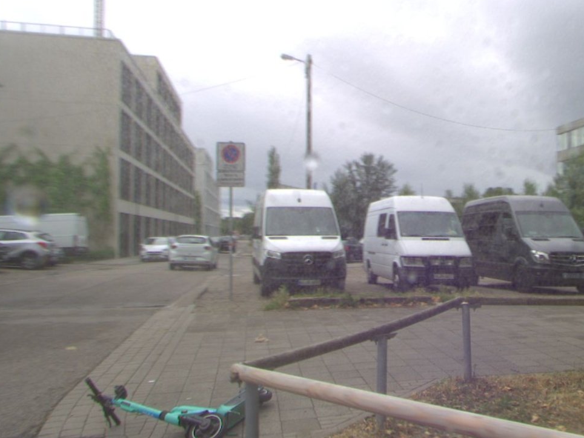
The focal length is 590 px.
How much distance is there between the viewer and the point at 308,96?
2443cm

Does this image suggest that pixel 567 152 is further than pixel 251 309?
Yes

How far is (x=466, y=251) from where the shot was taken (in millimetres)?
13948

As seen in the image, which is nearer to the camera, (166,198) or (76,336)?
(76,336)

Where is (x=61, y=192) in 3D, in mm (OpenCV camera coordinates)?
(-12937, -1458, 36866)

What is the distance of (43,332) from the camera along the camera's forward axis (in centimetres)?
963

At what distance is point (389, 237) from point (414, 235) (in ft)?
2.34

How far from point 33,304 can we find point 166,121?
179ft

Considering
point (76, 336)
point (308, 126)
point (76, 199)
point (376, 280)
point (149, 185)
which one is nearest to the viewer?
point (76, 336)

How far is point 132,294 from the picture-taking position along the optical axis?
1483cm

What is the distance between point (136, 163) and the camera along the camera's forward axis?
161 ft

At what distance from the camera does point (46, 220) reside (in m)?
34.8

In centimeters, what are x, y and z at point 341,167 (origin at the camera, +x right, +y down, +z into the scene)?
(508, -497, 5953)

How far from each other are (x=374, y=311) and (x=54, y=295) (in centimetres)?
762

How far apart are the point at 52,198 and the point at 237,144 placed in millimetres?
26161

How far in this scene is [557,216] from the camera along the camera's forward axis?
15749 millimetres

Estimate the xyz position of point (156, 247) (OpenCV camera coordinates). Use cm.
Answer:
(-810, 168, 3849)

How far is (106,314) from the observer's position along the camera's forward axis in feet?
36.9

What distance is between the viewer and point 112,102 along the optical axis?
43.2 metres

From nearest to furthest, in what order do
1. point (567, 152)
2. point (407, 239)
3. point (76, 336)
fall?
point (76, 336) < point (407, 239) < point (567, 152)

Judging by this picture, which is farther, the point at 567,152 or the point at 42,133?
the point at 567,152

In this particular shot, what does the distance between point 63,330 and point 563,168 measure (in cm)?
6606

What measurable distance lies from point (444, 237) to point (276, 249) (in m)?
4.14
